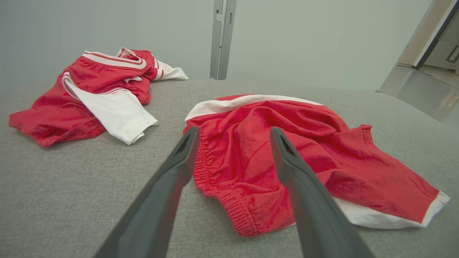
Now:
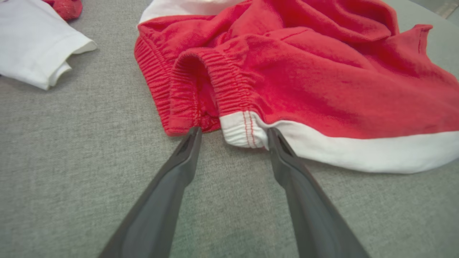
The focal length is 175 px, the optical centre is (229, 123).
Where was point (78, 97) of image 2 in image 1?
[145, 151]
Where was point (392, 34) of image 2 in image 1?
[338, 131]
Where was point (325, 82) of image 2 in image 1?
hidden
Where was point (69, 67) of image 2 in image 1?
[143, 134]
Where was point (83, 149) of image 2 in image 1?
[144, 180]
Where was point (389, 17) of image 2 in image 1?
[333, 121]
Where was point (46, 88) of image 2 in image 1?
[129, 144]
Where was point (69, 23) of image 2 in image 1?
[144, 107]
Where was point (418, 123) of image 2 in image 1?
[345, 190]
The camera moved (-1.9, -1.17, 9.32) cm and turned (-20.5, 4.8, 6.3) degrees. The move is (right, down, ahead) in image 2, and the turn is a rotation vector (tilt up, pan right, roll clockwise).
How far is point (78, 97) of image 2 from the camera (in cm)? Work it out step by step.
Match in image 1: (145, 151)
Lens distortion: small
Corrected for the turn = (145, 151) rotated by (20.5, -4.8, -6.3) degrees = (127, 98)
Parallax in x = 127 - 78 = 49 px
Pixels from centre = 127 - 229 = -102 px
Depth = (focal length · move right - pixels from centre · move ahead) / parallax = (175 · (-1.9) - (-102) · 9.32) / 49 = (-332.5 - (-950.64)) / 49 = 618.14 / 49 = 12.6 cm
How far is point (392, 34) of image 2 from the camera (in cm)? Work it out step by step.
Match in image 1: (338, 131)
Lens distortion: too large to triangulate
Depth ≈ 15.5 cm
